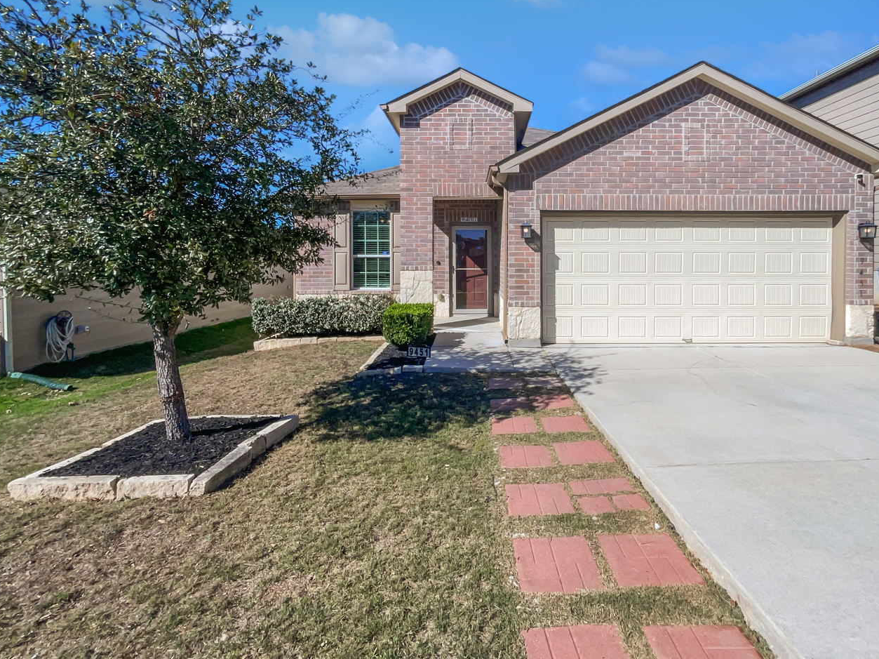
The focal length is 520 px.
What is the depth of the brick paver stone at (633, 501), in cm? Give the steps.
Endpoints: (612, 502), (646, 501)
Real size ≈ 23.8 cm
Size in pixels = √((646 − 612)² + (502 − 501)²) = 34 px
Depth = focal length × real size ÷ size in pixels = 520 × 23.8 ÷ 34 = 364.0 cm
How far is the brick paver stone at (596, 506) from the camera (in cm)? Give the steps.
Endpoints: (579, 506), (612, 504)
Real size ≈ 22.7 cm
Size in pixels = √((612 − 579)² + (506 − 504)²) = 33 px
Depth = focal length × real size ÷ size in pixels = 520 × 22.7 ÷ 33 = 357.7 cm
